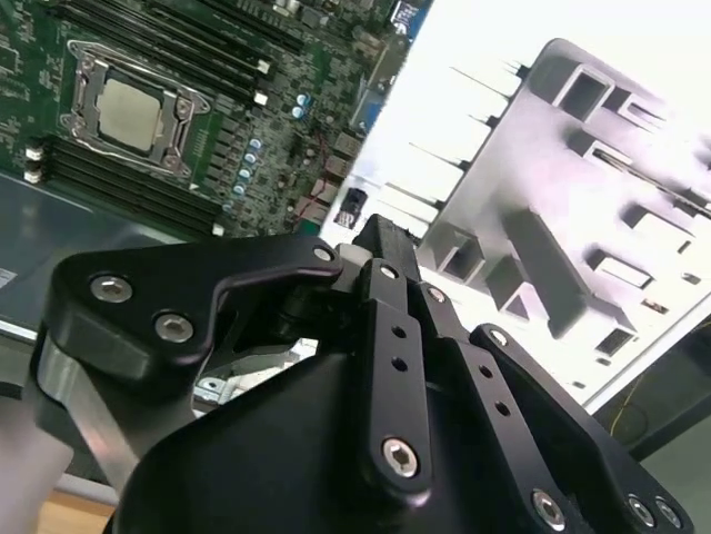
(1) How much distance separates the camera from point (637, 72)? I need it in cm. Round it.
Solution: Approx. 32 cm.
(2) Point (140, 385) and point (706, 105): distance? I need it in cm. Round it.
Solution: Approx. 42 cm.
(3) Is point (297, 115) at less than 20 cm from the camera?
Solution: No.
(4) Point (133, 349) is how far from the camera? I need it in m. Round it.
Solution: Approx. 0.07 m.
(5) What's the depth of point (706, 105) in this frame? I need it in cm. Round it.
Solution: Approx. 33 cm.
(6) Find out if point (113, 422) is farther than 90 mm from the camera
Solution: No.
